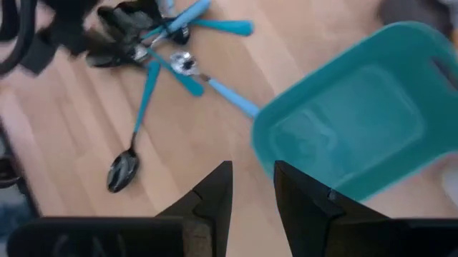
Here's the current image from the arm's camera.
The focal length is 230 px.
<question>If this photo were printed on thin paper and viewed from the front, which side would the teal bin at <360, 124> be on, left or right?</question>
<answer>right</answer>
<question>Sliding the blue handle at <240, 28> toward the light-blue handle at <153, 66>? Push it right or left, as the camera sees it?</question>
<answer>left</answer>
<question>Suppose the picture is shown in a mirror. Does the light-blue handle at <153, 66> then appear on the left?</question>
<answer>no</answer>
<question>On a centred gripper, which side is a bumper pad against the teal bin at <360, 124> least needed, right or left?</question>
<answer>left</answer>
